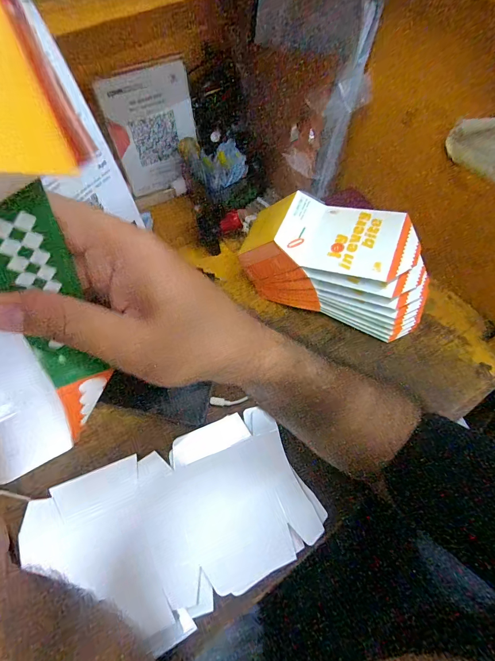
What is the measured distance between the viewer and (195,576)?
37.9 centimetres

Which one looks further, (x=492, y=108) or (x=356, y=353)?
(x=356, y=353)

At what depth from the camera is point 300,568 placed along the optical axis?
0.454 m

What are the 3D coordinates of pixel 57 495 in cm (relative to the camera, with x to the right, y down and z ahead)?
(-23.1, 20.0, 41.6)

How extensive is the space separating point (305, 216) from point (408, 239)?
13.4 centimetres

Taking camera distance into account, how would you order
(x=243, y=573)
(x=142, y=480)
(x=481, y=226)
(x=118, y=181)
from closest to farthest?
(x=118, y=181) → (x=243, y=573) → (x=142, y=480) → (x=481, y=226)

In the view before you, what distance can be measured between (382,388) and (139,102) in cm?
58.4

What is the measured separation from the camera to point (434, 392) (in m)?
0.484

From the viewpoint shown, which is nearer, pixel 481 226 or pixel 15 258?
pixel 15 258

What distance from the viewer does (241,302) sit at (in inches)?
22.13

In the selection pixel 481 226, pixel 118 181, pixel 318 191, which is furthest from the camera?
pixel 318 191

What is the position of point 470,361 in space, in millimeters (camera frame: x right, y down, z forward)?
(319, 45, 491)

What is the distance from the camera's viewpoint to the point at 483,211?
45.4 cm

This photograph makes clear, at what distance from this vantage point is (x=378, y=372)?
0.510 m

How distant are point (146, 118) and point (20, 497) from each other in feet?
1.917

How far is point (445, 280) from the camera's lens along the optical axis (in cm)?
54.9

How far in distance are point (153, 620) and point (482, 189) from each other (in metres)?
0.635

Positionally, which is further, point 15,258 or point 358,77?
point 358,77

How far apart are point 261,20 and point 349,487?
0.694 m

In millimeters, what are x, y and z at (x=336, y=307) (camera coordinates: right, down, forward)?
(128, -33, 493)

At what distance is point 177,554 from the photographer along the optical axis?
38.9 cm

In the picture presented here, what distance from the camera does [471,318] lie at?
1.689 feet

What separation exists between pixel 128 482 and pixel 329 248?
391 mm
